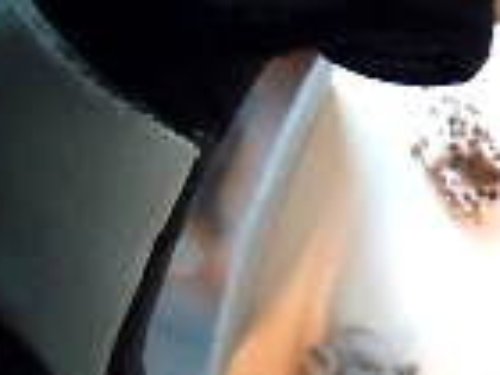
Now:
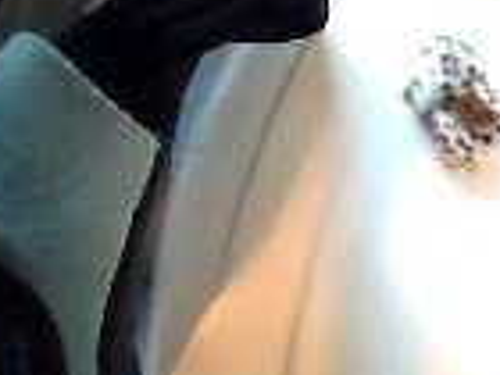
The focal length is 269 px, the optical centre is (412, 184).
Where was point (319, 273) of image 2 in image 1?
[334, 322]
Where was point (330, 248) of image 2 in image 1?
[343, 299]
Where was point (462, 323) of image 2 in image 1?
[466, 362]
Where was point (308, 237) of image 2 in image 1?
[323, 289]
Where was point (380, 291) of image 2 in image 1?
[390, 336]
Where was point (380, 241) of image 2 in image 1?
[390, 290]
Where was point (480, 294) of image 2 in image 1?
[483, 335]
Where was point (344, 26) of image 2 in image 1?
[354, 84]
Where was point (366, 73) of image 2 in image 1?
[375, 130]
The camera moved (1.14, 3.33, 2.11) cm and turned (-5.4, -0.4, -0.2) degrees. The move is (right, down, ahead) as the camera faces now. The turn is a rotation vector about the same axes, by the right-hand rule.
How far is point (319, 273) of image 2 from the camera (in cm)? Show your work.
Match in image 1: (334, 322)
Lens distortion: too large to triangulate
Depth ≈ 26.5 cm
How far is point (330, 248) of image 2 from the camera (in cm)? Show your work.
Match in image 1: (343, 299)
Lens distortion: too large to triangulate
Depth ≈ 27.2 cm
